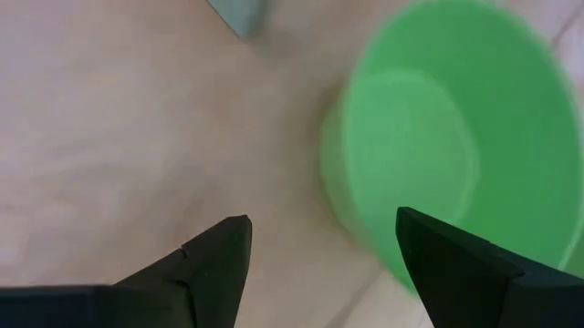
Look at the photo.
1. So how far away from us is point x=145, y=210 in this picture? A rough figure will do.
11 centimeters
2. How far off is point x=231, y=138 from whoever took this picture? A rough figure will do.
13 centimeters
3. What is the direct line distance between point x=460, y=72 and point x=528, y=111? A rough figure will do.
4 centimeters
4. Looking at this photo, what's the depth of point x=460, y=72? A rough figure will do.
14 centimeters
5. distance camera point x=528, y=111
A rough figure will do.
14 centimeters
